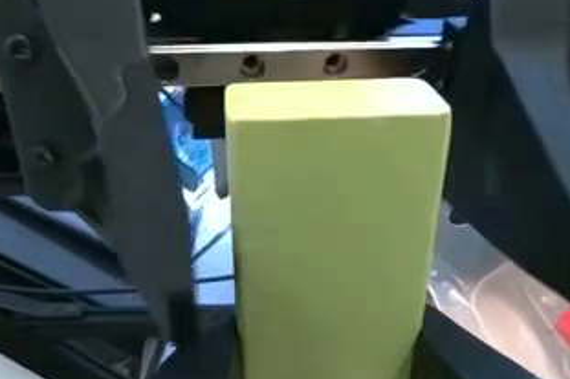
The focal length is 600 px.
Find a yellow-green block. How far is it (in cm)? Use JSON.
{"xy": [332, 249], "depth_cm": 8.8}
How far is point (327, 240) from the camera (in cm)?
8.7
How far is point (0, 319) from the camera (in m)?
0.52
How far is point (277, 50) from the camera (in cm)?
12.6
